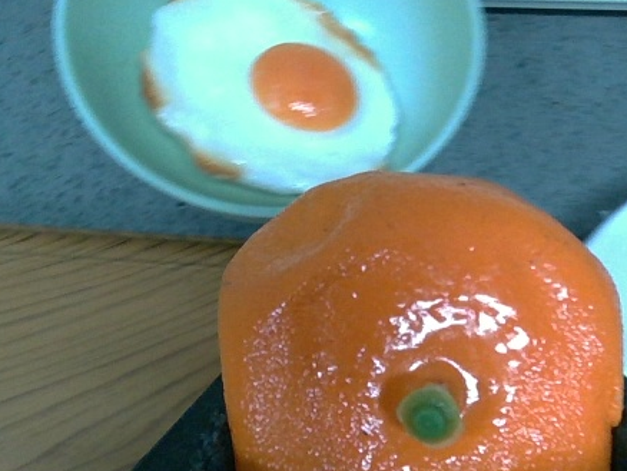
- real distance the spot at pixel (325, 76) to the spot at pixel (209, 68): 4.1 centimeters.
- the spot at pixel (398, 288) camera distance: 7.3 centimeters.
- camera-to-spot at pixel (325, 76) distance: 21.2 centimeters.
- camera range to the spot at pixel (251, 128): 20.1 centimeters.
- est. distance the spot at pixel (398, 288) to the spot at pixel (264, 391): 2.2 centimeters.
